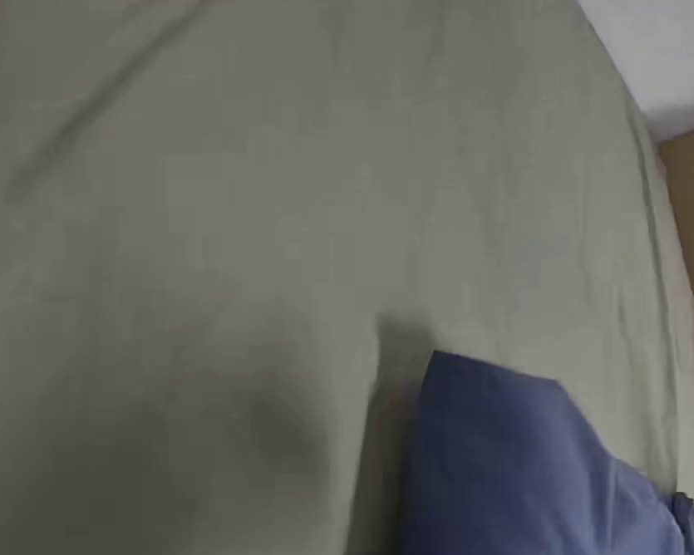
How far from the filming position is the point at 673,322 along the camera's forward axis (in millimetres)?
494

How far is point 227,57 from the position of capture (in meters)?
0.13

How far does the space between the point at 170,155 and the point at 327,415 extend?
72 mm

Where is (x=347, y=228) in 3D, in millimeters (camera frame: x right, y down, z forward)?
(0, -14, 140)

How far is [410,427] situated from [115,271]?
0.09m

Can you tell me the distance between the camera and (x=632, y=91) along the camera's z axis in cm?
100.5

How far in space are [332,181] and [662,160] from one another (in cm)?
124.7

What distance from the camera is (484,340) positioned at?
168mm

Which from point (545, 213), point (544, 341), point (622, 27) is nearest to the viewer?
point (544, 341)

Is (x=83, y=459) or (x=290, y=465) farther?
(x=290, y=465)

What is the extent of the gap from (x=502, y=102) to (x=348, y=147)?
0.517 feet

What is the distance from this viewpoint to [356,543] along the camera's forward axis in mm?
101

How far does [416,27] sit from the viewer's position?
22.1 centimetres

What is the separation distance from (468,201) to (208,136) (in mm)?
114

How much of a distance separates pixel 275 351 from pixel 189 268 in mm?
27

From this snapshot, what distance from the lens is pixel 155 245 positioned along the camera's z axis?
0.10 m

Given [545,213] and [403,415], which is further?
[545,213]

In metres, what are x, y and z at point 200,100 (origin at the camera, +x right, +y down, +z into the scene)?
(-0.040, -0.047, 0.120)

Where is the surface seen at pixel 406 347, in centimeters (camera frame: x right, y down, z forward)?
(1.8, 2.1, 13.8)

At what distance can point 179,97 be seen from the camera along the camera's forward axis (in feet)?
0.38

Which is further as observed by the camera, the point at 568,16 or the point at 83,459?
the point at 568,16

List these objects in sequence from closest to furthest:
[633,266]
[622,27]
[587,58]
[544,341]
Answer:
[544,341]
[633,266]
[587,58]
[622,27]

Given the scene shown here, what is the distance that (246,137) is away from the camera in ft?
0.41
